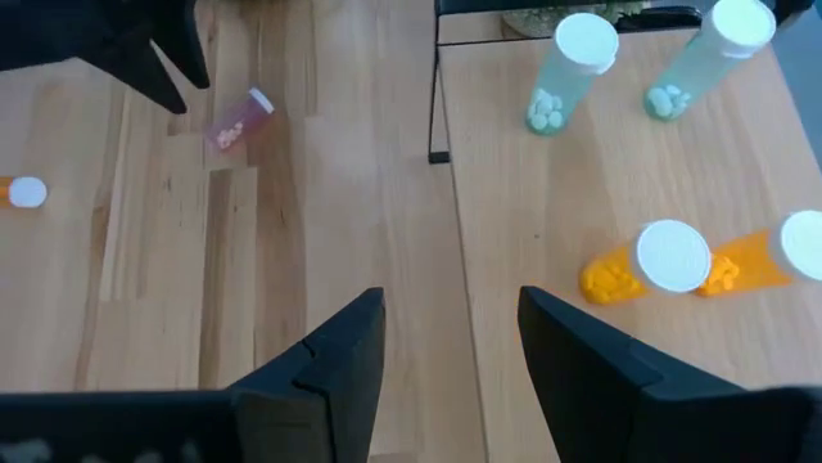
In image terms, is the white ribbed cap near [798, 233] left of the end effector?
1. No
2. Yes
1. No

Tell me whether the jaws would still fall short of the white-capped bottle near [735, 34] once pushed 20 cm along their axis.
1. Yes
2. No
2. No

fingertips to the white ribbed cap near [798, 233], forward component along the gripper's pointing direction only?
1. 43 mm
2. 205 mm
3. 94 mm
1. 43 mm

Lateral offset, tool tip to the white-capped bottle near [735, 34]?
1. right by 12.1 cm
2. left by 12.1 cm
1. right by 12.1 cm

